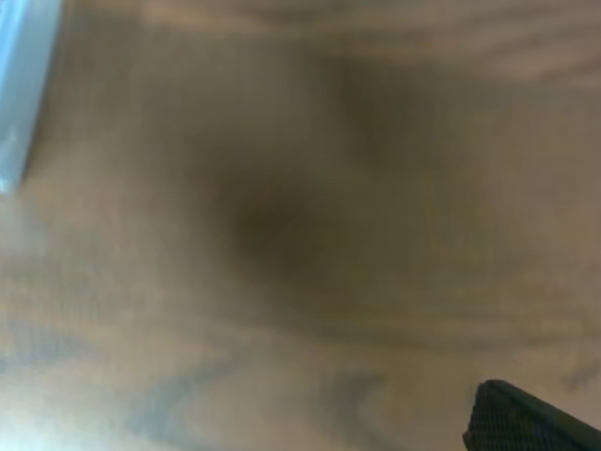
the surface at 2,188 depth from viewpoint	263 millimetres
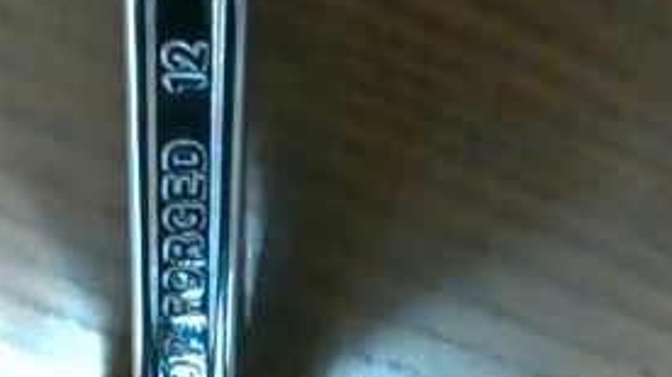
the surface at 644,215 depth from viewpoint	80 millimetres
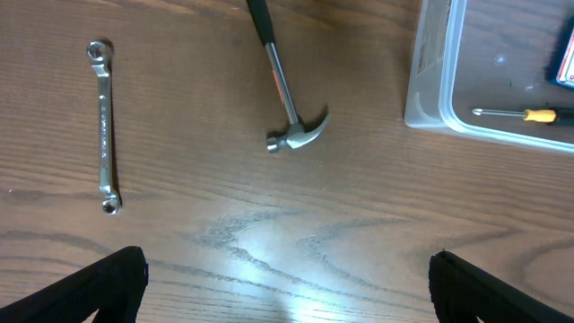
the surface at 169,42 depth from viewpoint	284 millimetres
